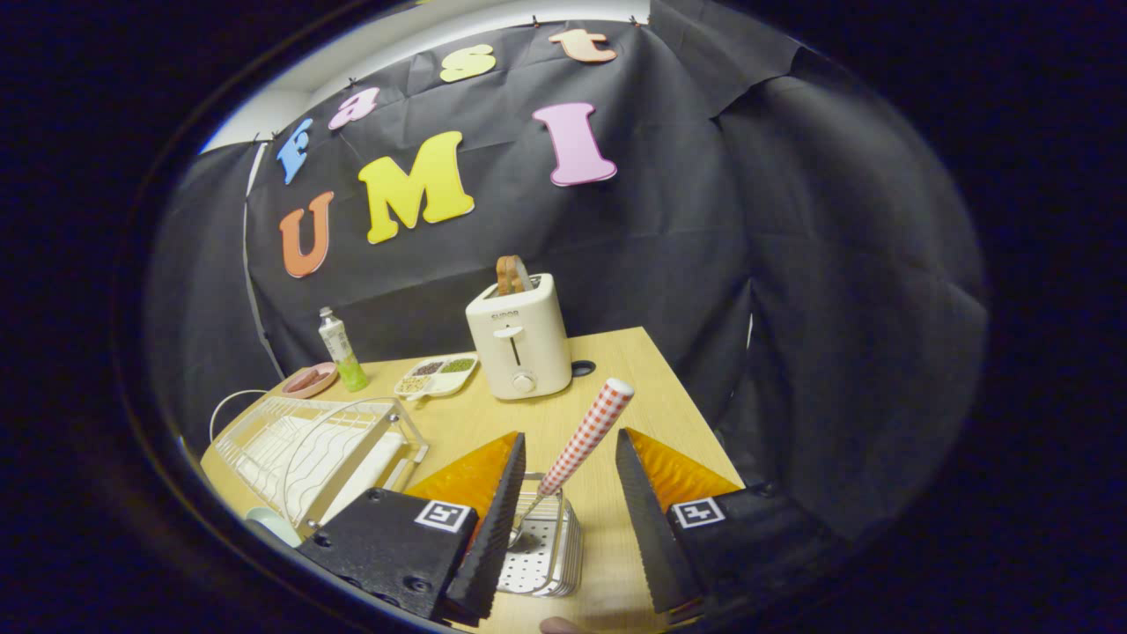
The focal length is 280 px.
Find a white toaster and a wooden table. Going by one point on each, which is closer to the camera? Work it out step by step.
White toaster: pixel (519, 348), depth ≈ 38.4 cm
Wooden table: pixel (634, 369), depth ≈ 47.4 cm
Compare the depths: 38.4 < 47.4
Closer to the camera: white toaster
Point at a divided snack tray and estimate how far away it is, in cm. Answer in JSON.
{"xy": [438, 375], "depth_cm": 51.6}
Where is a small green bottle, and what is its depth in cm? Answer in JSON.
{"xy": [342, 350], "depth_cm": 46.9}
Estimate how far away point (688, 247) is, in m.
0.704
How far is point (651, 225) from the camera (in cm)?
68.6
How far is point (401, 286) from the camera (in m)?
0.688
